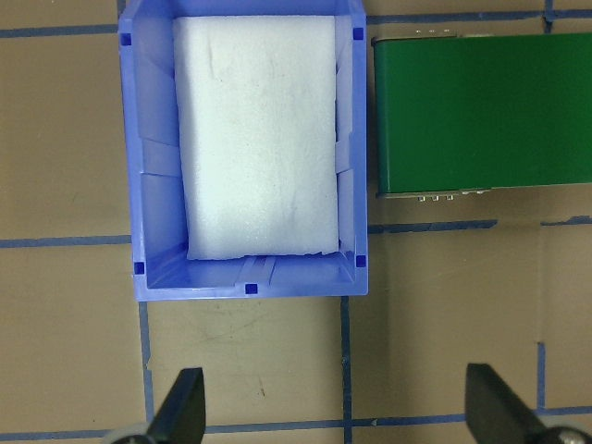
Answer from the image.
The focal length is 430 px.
Can you tell which is nearer the fingertips, the blue bin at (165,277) or the white foam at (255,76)?
the blue bin
